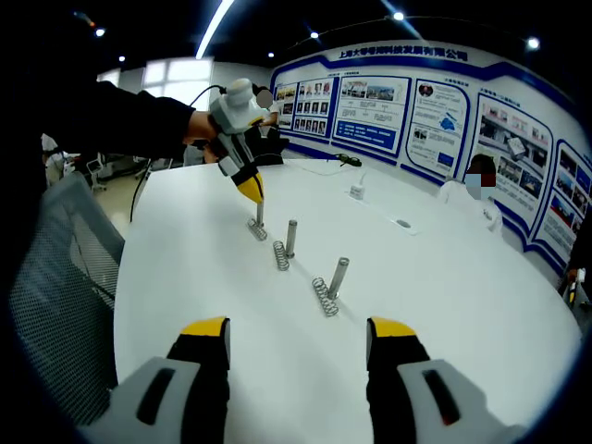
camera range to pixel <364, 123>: 223.9 cm
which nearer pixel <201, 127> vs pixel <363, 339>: Pixel <363, 339>
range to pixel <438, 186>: 166.2 cm
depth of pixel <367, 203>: 53.7 cm
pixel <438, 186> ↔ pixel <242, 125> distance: 213.9 cm
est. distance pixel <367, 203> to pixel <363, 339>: 42.6 cm
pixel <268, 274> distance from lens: 24.9 cm
